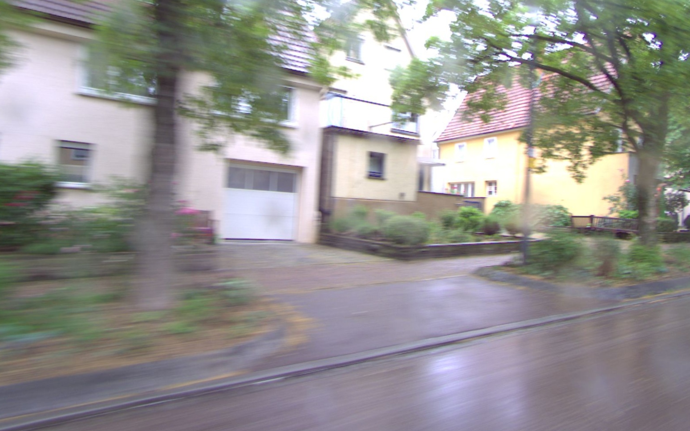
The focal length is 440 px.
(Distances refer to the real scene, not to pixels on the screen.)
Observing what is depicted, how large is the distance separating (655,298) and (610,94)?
542 cm

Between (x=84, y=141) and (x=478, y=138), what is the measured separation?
76.7 ft

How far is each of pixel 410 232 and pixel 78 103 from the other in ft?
28.5

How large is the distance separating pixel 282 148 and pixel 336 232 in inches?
299

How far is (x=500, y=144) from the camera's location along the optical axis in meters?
26.8

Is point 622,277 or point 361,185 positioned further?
point 361,185

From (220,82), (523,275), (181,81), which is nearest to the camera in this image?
(220,82)

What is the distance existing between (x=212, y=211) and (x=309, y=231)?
3148mm

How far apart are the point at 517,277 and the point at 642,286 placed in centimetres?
214

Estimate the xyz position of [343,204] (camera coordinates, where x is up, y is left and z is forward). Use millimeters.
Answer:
(355, 64, 14340)

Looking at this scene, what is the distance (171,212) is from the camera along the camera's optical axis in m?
4.78

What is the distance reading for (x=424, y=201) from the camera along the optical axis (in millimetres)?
16241

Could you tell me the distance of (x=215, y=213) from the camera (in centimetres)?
1218

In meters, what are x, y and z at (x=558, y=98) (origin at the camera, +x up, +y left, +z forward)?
(3.20, -6.01, 12.65)

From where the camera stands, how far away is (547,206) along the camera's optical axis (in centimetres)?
2177

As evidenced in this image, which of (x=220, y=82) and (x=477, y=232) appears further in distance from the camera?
(x=477, y=232)

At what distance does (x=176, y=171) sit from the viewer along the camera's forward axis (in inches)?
191

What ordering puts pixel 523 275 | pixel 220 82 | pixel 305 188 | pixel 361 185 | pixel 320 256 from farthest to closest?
pixel 361 185
pixel 305 188
pixel 320 256
pixel 523 275
pixel 220 82

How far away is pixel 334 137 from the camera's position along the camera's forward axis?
14.1 meters

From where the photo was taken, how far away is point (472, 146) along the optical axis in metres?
28.7

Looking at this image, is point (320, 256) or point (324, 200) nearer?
point (320, 256)

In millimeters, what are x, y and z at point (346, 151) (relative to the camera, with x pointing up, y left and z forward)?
(2019, -16, 14400)

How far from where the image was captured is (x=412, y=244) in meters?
10.8
